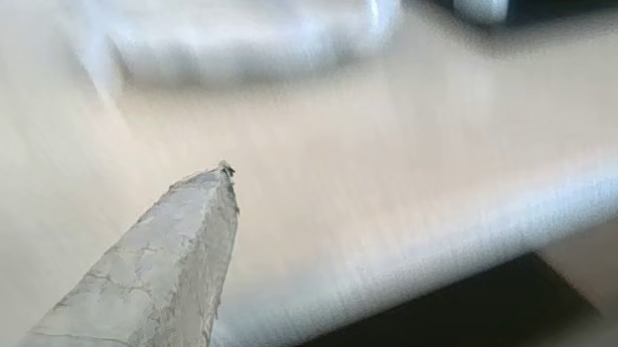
0.8 m: is the counter located at (387, 144) farther than that from the camera?
1: No
2: Yes
1: No

The point at (245, 158): less than 0.22 m from camera?
1: Yes
2: No
2: No

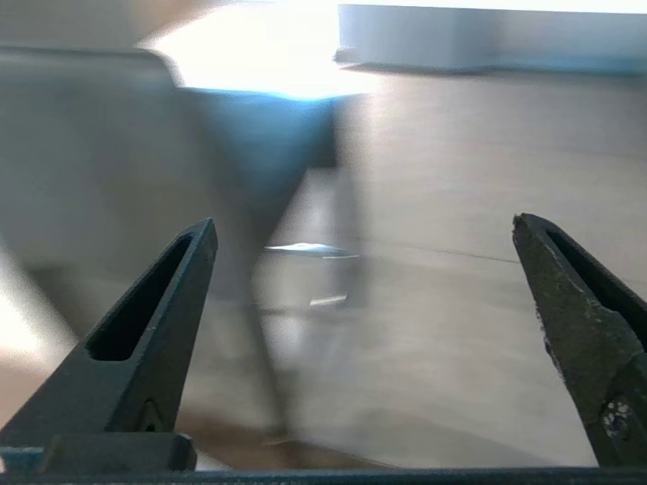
2 m: is the point at (440, 339) farther than that from the camera?
1: Yes
2: No
2: No

The point at (288, 324): less than 0.54 m from camera?
1: Yes
2: No
2: No

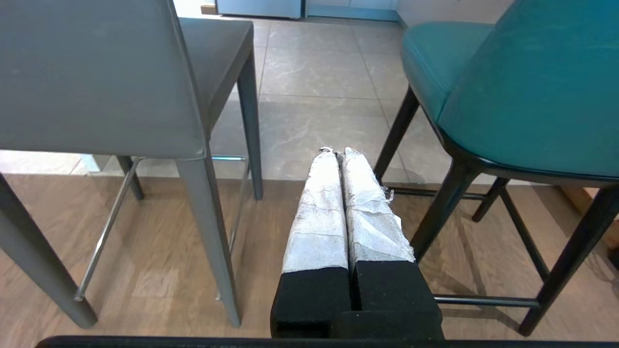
0.16 m: is the grey stool located at (96, 82) farther than that from the camera?
1: No
2: Yes
2: Yes

The point at (317, 27): less than 3 m from camera?
1: No
2: Yes
2: Yes

